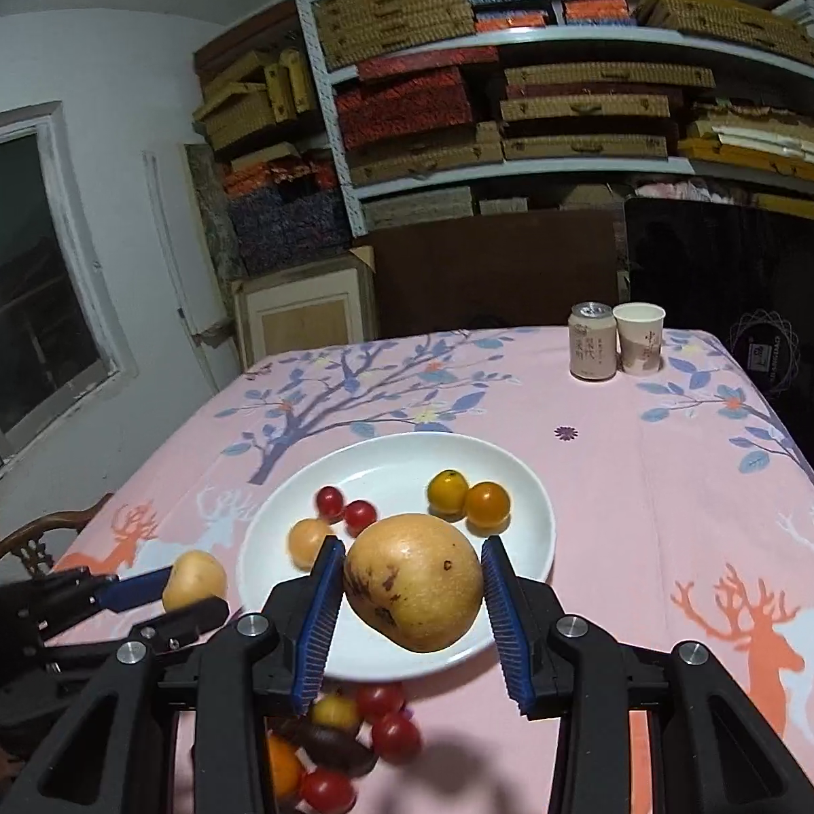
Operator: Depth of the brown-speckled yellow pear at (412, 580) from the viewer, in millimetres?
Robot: 105 mm
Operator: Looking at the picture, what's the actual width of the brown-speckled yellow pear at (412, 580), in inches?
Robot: 1.6 in
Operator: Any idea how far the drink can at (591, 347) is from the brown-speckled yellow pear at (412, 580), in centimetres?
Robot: 46.9 cm
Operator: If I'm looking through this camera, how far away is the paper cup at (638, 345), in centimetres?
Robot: 47.2 cm
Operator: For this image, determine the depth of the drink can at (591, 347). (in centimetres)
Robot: 48.7 cm
